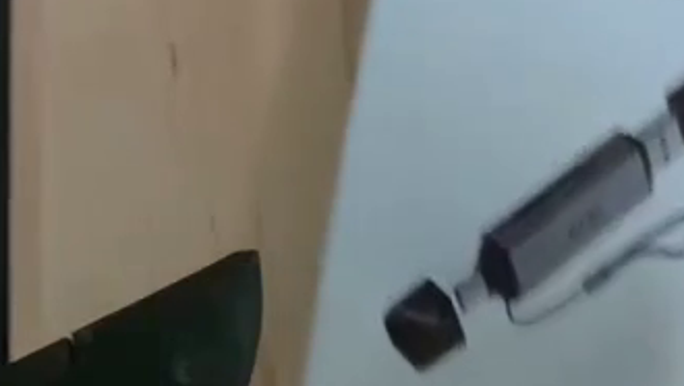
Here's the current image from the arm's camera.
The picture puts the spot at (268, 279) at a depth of 14 centimetres.
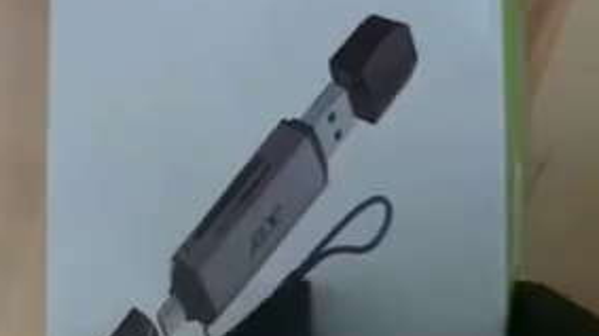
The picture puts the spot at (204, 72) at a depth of 11 centimetres.
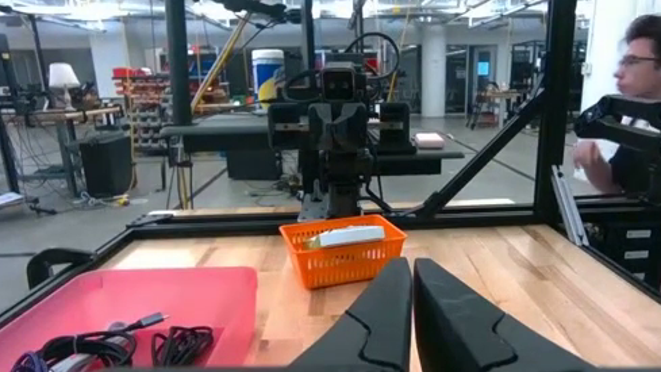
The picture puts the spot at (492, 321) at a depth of 7 centimetres.
